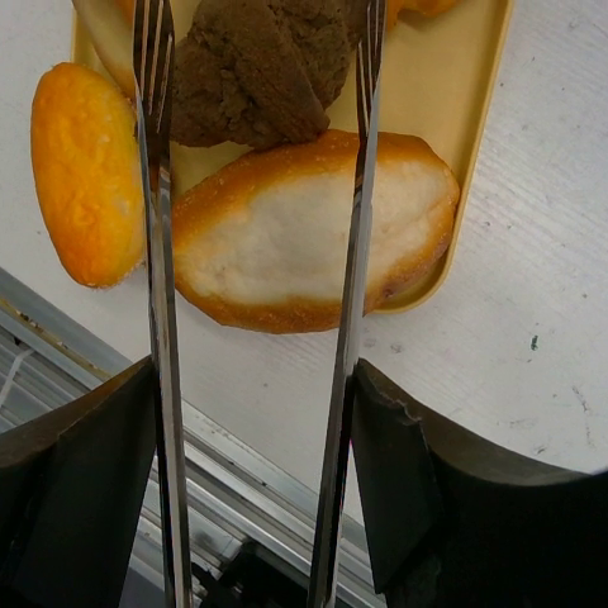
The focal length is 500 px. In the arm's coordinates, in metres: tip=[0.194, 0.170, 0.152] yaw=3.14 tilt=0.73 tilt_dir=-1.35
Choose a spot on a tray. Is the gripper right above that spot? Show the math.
Tray: at (466, 114)
Where the gripper would land: (297, 316)
Gap right in the image ≈ 0.076 m
Gap up in the image ≈ 0.096 m
Image right, in the arm's axes = (cos(yaw), sin(yaw)) = (cos(3.14), sin(3.14)) = (-1.000, 0.002)
Image up, in the arm's axes = (-sin(yaw), cos(yaw)) = (-0.002, -1.000)
Move = gap right × image right + gap up × image up = 0.076 × (-1.000, 0.002) + 0.096 × (-0.002, -1.000) = (-0.076, -0.096) m
Goal = tip + move = (0.194, 0.170) + (-0.076, -0.096) = (0.118, 0.074) m
Length of the move = √((-0.076)² + (-0.096)²) = 0.122 m
Lined up (within 0.02 m)? 0.122 ≥ 0.02, so no
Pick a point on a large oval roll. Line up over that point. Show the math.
Large oval roll: at (308, 234)
Where the gripper would land: (297, 316)
Gap right in the image ≈ 0.006 m
Gap up in the image ≈ 0.037 m
Image right, in the arm's axes = (cos(yaw), sin(yaw)) = (cos(3.14), sin(3.14)) = (-1.000, 0.002)
Image up, in the arm's axes = (-sin(yaw), cos(yaw)) = (-0.002, -1.000)
Move = gap right × image right + gap up × image up = 0.006 × (-1.000, 0.002) + 0.037 × (-0.002, -1.000) = (-0.006, -0.037) m
Goal = tip + move = (0.194, 0.170) + (-0.006, -0.037) = (0.188, 0.133) m
Length of the move = √((-0.006)² + (-0.037)²) = 0.037 m
Lined up already (within 0.02 m)? 0.037 ≥ 0.02, so no
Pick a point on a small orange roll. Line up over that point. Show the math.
Small orange roll: at (86, 171)
Where the gripper would land: (297, 316)
Gap right in the image ≈ -0.103 m
Gap up in the image ≈ 0.065 m
Image right, in the arm's axes = (cos(yaw), sin(yaw)) = (cos(3.14), sin(3.14)) = (-1.000, 0.002)
Image up, in the arm's axes = (-sin(yaw), cos(yaw)) = (-0.002, -1.000)
Move = gap right × image right + gap up × image up = -0.103 × (-1.000, 0.002) + 0.065 × (-0.002, -1.000) = (0.103, -0.065) m
Goal = tip + move = (0.194, 0.170) + (0.103, -0.065) = (0.297, 0.105) m
Length of the move = √(0.103² + (-0.065)²) = 0.122 m
Lined up already (within 0.02 m)? 0.122 ≥ 0.02, so no
